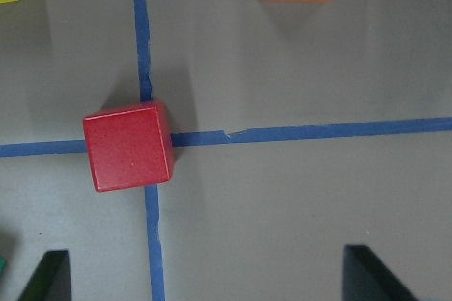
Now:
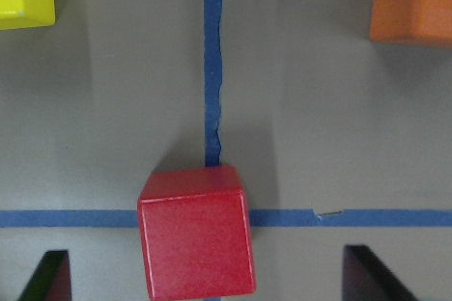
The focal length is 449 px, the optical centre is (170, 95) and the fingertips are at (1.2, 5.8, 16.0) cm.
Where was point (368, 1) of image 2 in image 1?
out of view
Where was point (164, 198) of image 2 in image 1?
[102, 115]
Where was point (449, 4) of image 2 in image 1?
out of view
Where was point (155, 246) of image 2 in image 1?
[96, 150]
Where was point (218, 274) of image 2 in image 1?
[143, 168]
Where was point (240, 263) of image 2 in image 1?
[158, 159]
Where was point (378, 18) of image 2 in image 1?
out of view
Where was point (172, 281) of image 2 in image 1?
[110, 175]
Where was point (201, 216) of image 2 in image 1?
[128, 127]
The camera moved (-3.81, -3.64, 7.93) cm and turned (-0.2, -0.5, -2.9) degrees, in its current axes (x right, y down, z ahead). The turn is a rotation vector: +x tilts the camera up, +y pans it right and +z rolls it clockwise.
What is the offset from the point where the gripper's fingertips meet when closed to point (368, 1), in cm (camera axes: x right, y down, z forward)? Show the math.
Same point in image 1: out of view, so can't triangulate
Depth ≈ 23.6 cm
Right of the camera = (x - centre x) * depth / focal length = (368 - 170) * 23.6 / 449 = 10.4 cm
Down from the camera = (y - centre y) * depth / focal length = (1 - 95) * 23.6 / 449 = -4.9 cm
Offset = (right, down, depth) - fingertips = (10.4, -4.9, 23.6) - (1.2, 5.8, 16.0) = (9.2, -10.7, 7.6) cm
If I closed now, would that point be between the fingertips? no
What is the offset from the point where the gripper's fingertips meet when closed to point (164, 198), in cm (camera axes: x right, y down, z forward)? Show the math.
Same point in image 1: (102, 115)
Lens distortion: small
Without the rotation = (102, 115) rotated by (0.2, 0.5, 2.9) degrees = (105, 110)
Disparity in y = 110 - 198 = -88 px
Pixels from centre = 110 - 95 = 15 px
Depth = (focal length * move down - pixels from centre * move ahead) / disparity = (449 * (-3.64) - 15 * 7.93) / (-88) = (-1634.36 - 118.95) / (-88) = -1753.31 / (-88) = 19.9 cm
Right of the camera = (x - centre x) * depth / focal length = (164 - 170) * 19.9 / 449 = -0.3 cm
Down from the camera = (y - centre y) * depth / focal length = (198 - 95) * 19.9 / 449 = 4.6 cm
Offset = (right, down, depth) - fingertips = (-0.3, 4.6, 19.9) - (1.2, 5.8, 16.0) = (-1.5, -1.2, 3.9) cm
If I closed now, would that point be between the fingertips? no
